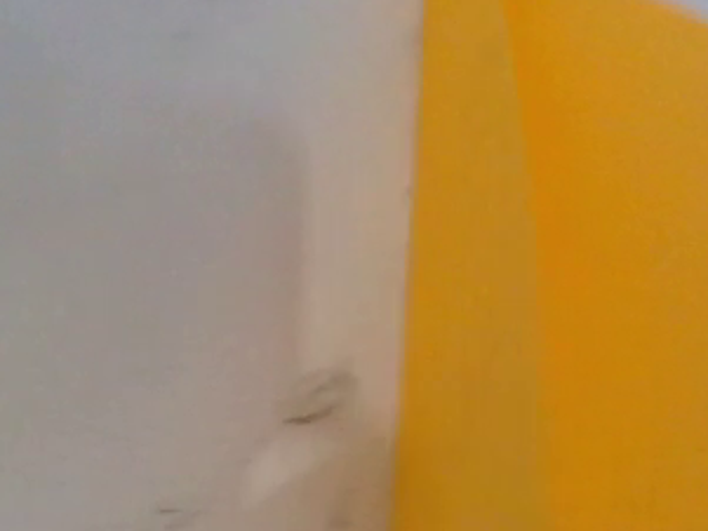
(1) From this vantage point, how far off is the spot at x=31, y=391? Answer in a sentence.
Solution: The distance from the camera to the spot at x=31, y=391 is 105 mm.
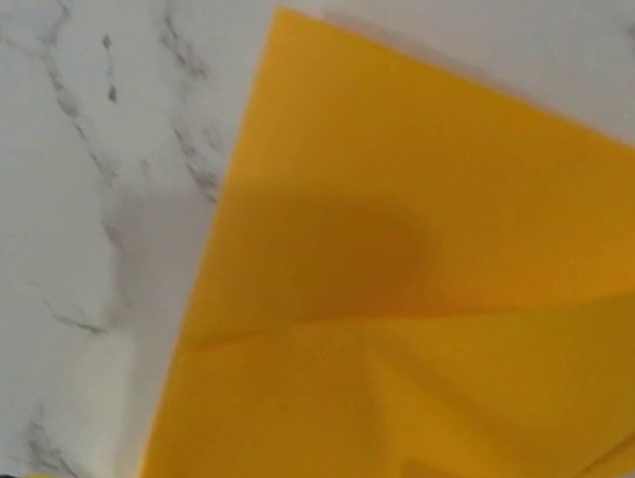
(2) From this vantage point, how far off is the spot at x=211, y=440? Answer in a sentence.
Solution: The distance from the camera to the spot at x=211, y=440 is 123 mm.
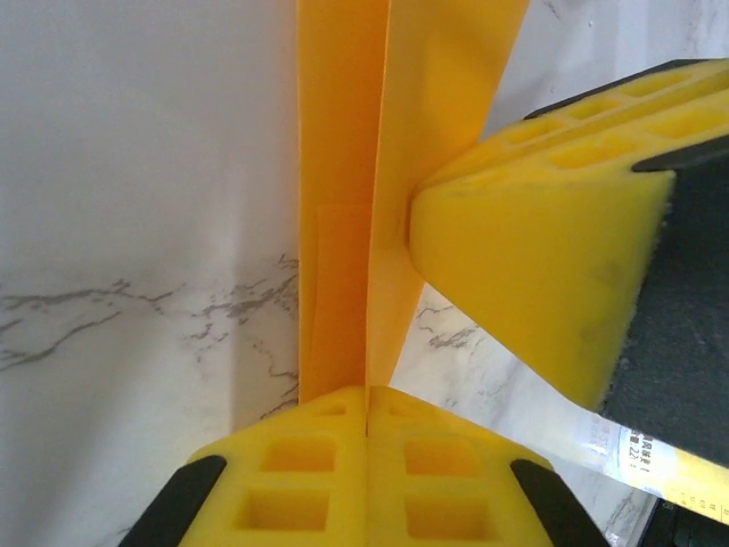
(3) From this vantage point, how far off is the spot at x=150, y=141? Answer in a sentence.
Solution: The distance from the camera to the spot at x=150, y=141 is 62 mm.
